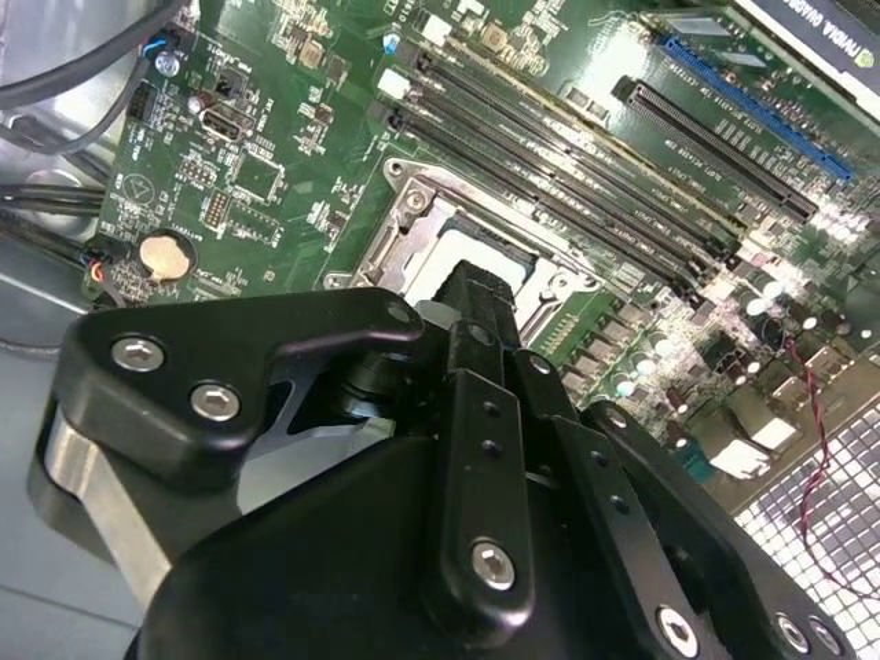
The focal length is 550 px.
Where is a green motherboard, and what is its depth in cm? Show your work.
Location: (649, 165)
Opposite edges: (111, 189), (870, 224)
Span in pixels = √((870 - 111)² + (224 - 189)²) = 760 px
Real span ≈ 31.1 cm
Distance from the camera = focal length · real span / span in pixels = 550 · 31.1 / 760 = 22.5 cm
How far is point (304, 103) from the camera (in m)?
0.20
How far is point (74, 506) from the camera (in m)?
0.08
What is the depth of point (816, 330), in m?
0.24
